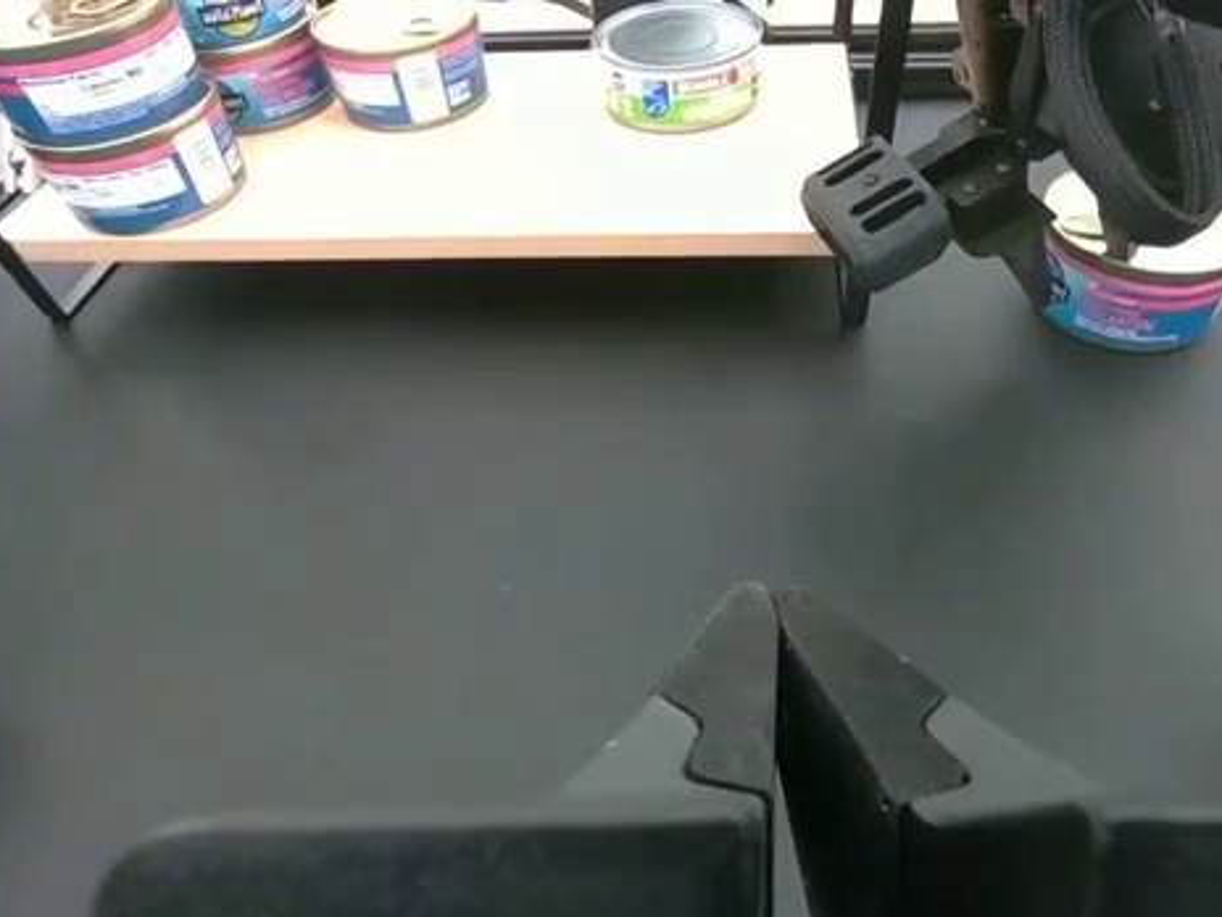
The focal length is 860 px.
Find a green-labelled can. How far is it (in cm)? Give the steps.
Position in the image: (675, 48)
Opposite edges: (607, 65), (757, 65)
Apparent size = 757 − 607 = 150 px
True size ≈ 7.3 cm
Depth = focal length × true size / apparent size = 860 × 7.3 / 150 = 41.9 cm
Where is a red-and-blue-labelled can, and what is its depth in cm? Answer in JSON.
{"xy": [85, 67], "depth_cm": 33.0}
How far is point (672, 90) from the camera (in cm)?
40.8
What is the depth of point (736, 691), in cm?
7.6
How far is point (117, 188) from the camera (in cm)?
36.3
